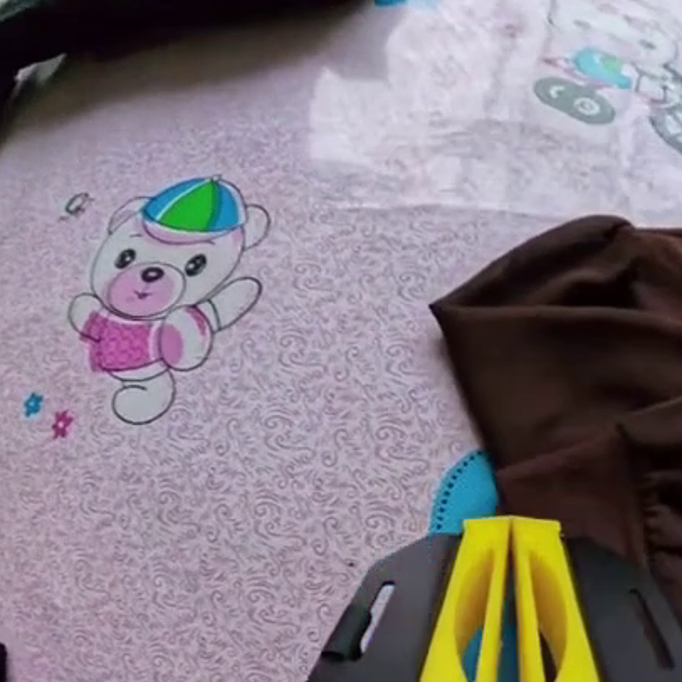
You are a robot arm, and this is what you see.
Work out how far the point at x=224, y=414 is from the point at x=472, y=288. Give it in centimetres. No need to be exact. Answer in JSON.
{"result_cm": 13}
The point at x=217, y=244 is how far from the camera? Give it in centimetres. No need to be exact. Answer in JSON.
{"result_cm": 28}
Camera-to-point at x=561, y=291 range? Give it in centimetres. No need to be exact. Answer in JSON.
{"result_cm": 22}
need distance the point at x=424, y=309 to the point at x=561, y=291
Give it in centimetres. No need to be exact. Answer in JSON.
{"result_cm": 7}
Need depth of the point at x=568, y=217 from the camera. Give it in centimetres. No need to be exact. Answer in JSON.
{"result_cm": 25}
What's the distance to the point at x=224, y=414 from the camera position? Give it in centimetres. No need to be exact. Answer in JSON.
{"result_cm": 24}
